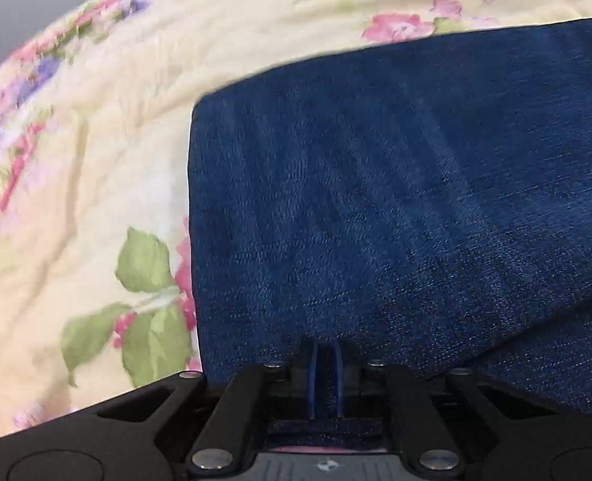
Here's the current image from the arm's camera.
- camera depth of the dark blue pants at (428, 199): 17.6 centimeters
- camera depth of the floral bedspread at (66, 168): 27.0 centimeters
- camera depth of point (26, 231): 24.8 centimeters
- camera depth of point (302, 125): 21.8 centimeters
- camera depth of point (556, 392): 11.7 centimeters
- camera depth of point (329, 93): 22.7 centimeters
